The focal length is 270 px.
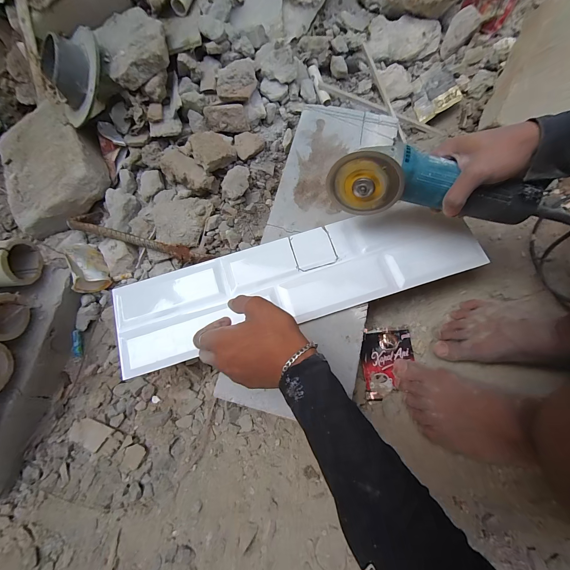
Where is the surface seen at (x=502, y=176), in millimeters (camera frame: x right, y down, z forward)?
(261, -131, 327)

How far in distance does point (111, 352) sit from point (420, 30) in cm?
96.2

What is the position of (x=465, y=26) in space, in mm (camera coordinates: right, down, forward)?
(389, -559, 584)

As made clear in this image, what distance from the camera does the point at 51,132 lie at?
1.804ft

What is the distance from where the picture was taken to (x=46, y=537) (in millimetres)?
413

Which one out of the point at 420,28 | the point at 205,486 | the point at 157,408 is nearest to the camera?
the point at 205,486

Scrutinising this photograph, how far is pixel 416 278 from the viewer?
439mm

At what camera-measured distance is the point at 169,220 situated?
0.532 m

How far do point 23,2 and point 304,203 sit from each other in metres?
0.699

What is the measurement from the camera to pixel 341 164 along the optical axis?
0.350 m

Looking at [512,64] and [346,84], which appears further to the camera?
[346,84]

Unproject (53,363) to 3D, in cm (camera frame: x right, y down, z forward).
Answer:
(-42.3, 14.2, 49.3)

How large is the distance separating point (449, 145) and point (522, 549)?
21.20 inches

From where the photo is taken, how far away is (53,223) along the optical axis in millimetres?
550

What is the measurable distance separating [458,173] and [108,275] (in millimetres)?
605

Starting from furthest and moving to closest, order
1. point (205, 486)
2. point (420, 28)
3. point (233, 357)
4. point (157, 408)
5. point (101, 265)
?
point (420, 28) → point (101, 265) → point (157, 408) → point (205, 486) → point (233, 357)

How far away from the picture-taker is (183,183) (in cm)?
54.4

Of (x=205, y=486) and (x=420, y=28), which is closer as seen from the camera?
(x=205, y=486)

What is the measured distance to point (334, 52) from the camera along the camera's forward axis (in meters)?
0.629

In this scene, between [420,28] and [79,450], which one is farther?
[420,28]

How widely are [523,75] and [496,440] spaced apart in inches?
23.92

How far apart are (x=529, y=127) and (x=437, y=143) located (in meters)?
0.330

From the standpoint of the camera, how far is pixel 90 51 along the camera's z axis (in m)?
0.467
